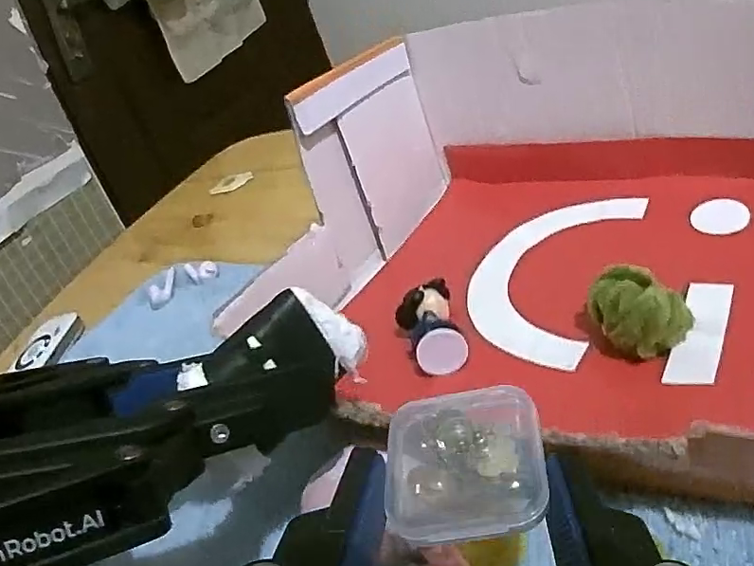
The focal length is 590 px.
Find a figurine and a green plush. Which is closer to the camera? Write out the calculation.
Figurine: pixel (437, 341), depth: about 23.6 cm
Green plush: pixel (642, 316), depth: about 20.9 cm
Depths: 20.9 < 23.6
Closer to the camera: green plush
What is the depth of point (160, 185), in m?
1.18
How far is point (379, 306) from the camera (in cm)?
30.2
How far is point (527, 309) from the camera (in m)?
0.27
